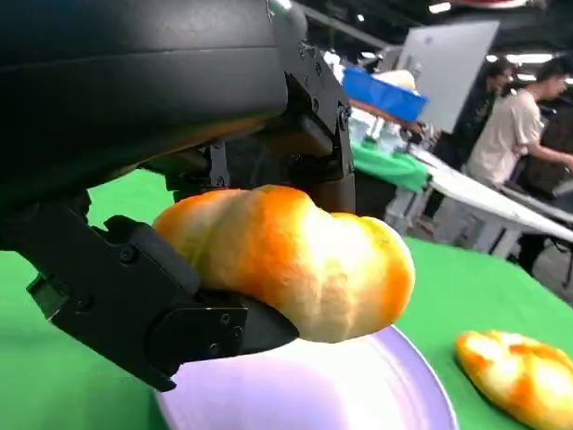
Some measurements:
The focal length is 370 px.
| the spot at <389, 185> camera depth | 95 cm |
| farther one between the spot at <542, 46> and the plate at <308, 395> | the spot at <542, 46> |
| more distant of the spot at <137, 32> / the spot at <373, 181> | the spot at <373, 181> |
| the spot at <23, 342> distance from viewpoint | 21 cm |
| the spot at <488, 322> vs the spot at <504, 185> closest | the spot at <488, 322> |
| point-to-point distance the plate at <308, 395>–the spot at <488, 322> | 31 cm |
